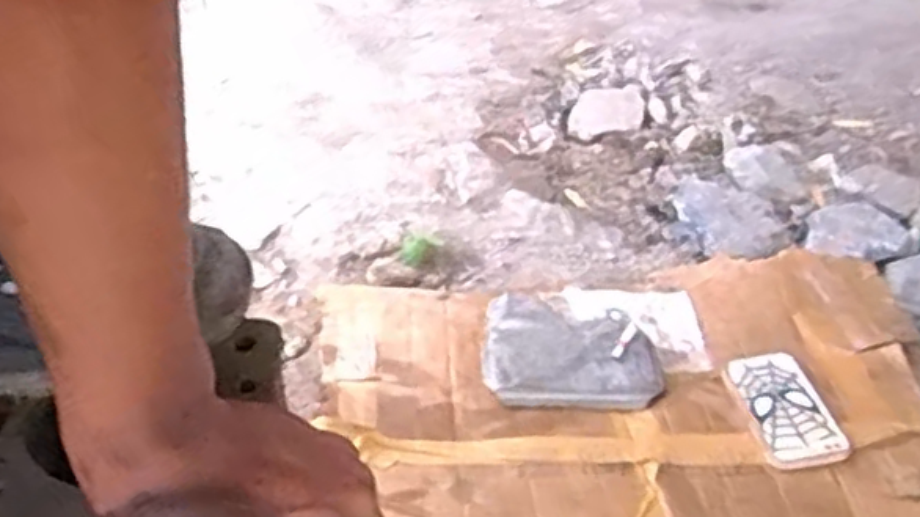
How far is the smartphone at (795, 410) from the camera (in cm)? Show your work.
Opposite edges: (758, 355), (815, 466)
Physical size across the view ≈ 13.4 cm
Apparent size = sqrt((815 - 758)^2 + (466 - 355)^2) = 125 px
Focal length ≈ 930 px
Depth = focal length * physical size / apparent size = 930 * 13.4 / 125 = 99.7 cm
